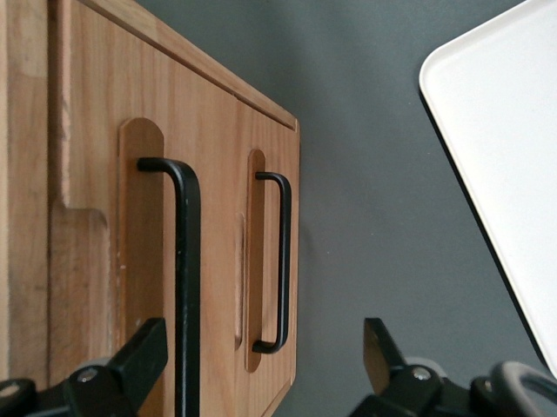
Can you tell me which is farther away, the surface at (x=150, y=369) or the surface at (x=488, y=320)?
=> The surface at (x=488, y=320).
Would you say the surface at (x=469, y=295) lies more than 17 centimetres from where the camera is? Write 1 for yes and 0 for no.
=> 1
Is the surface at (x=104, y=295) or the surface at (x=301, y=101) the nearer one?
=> The surface at (x=104, y=295).
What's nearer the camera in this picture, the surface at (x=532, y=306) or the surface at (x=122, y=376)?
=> The surface at (x=122, y=376).
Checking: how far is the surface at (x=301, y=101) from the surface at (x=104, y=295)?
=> 34.5 centimetres.
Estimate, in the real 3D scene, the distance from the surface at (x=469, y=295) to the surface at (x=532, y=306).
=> 5.7 centimetres.
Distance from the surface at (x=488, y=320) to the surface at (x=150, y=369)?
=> 36.2 centimetres.
